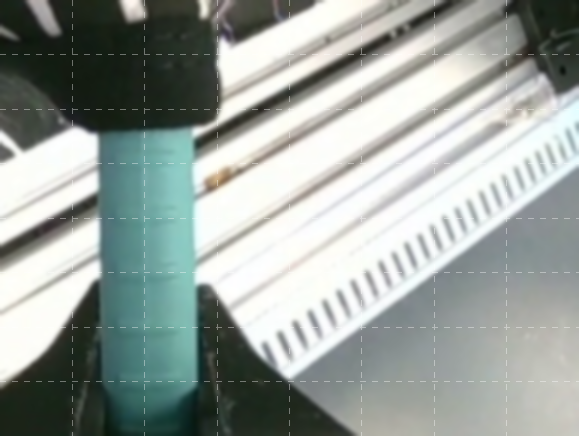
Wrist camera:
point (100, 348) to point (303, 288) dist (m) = 0.369
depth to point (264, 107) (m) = 0.463
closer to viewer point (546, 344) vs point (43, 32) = point (43, 32)
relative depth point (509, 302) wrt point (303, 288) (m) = 0.087
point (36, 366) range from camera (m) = 0.094
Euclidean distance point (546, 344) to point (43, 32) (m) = 0.532
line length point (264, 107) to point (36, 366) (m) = 0.377
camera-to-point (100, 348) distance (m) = 0.109
